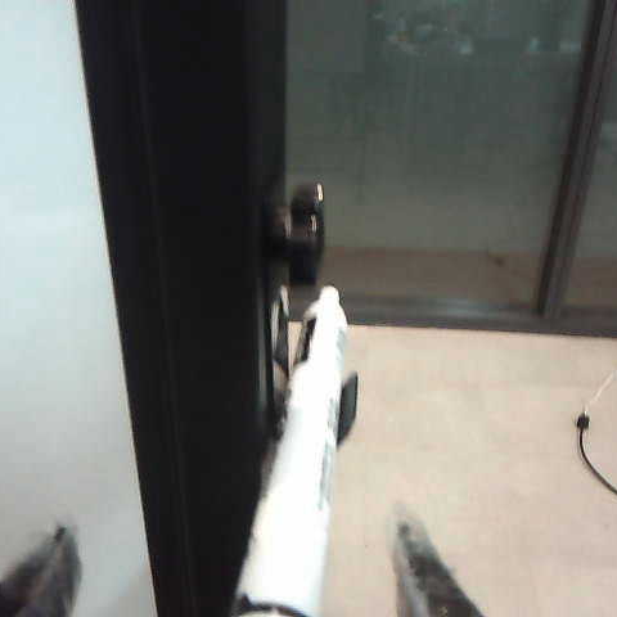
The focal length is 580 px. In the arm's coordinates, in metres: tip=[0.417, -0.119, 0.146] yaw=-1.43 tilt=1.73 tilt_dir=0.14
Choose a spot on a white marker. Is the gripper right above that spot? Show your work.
White marker: pixel (315, 334)
Spot straight below the gripper: (236, 574)
Gap right in the picture ≈ 0.014 m
Gap up in the picture ≈ 0.081 m
Picture right, in the arm's axes = (cos(yaw), sin(yaw)) = (cos(-1.43), sin(-1.43)) = (0.140, -0.990)
Picture up, in the arm's axes = (-sin(yaw), cos(yaw)) = (0.990, 0.140)
Move = gap right · picture right + gap up · picture up = 0.014 · (0.140, -0.990) + 0.081 · (0.990, 0.140) = (0.082, -0.003) m
Target = tip + move = (0.417, -0.119) + (0.082, -0.003) = (0.499, -0.122) m
Length of the move = √(0.082² + (-0.003)²) = 0.082 m
Lined up (within 0.02 m)? 0.082 ≥ 0.02, so no
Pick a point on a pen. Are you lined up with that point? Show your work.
Pen: pixel (302, 477)
Spot straight below the gripper: (236, 574)
Gap right in the picture ≈ 0.011 m
Gap up in the picture ≈ 0.023 m
Picture right, in the arm's axes = (cos(yaw), sin(yaw)) = (cos(-1.43), sin(-1.43)) = (0.140, -0.990)
Picture up, in the arm's axes = (-sin(yaw), cos(yaw)) = (0.990, 0.140)
Move = gap right · picture right + gap up · picture up = 0.011 · (0.140, -0.990) + 0.023 · (0.990, 0.140) = (0.024, -0.008) m
Target = tip + move = (0.417, -0.119) + (0.024, -0.008) = (0.441, -0.127) m
Length of the move = √(0.024² + (-0.008)²) = 0.025 m
Lined up (within 0.02 m)? 0.025 ≥ 0.02, so no
